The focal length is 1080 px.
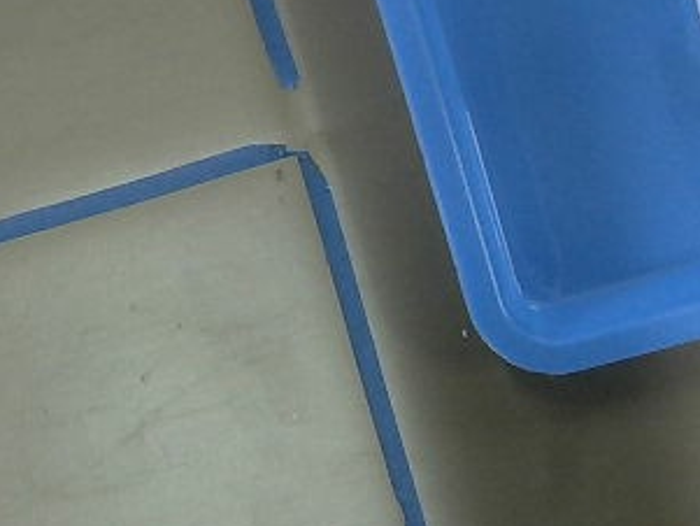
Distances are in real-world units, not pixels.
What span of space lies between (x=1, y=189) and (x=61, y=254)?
1.60 inches

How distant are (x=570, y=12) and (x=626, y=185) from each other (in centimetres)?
7.8

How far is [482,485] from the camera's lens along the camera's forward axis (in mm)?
501

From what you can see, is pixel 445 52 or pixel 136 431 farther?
pixel 136 431

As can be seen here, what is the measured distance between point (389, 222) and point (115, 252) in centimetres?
12.6

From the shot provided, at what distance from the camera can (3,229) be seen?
486mm

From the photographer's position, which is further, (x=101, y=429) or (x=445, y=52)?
(x=101, y=429)

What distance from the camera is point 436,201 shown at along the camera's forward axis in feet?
1.580

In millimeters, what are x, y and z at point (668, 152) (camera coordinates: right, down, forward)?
(137, -48, 476)

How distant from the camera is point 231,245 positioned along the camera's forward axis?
486 mm

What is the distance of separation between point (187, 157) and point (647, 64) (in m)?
0.203

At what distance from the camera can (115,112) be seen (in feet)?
1.567

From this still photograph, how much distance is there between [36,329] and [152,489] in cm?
9.4

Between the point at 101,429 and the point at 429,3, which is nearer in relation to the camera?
the point at 429,3

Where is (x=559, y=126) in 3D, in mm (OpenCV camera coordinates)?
(90, -59, 475)

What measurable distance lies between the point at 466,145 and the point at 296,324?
0.363 ft

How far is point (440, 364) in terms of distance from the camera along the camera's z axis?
0.493 m

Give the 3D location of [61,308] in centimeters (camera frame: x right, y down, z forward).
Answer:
(-13.4, 2.1, 49.1)

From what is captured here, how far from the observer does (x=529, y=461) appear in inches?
19.67

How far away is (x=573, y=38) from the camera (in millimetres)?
469

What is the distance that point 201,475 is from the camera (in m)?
0.503
